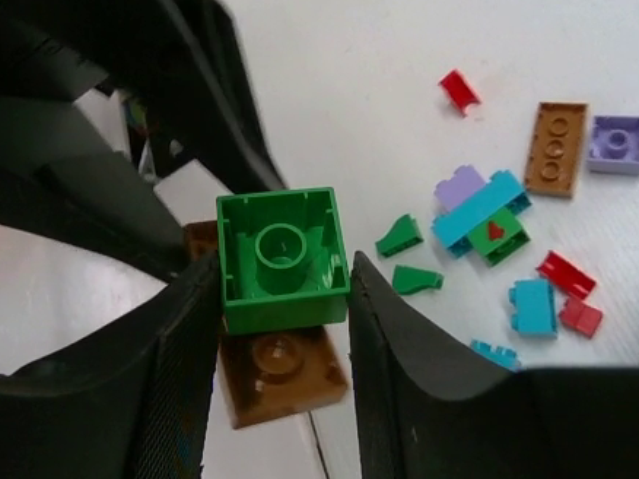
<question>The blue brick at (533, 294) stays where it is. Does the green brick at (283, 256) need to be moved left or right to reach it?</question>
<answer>Right.</answer>
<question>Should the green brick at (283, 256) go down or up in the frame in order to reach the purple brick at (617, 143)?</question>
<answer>Up.</answer>
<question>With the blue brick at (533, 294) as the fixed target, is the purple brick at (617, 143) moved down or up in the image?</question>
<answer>Down.</answer>
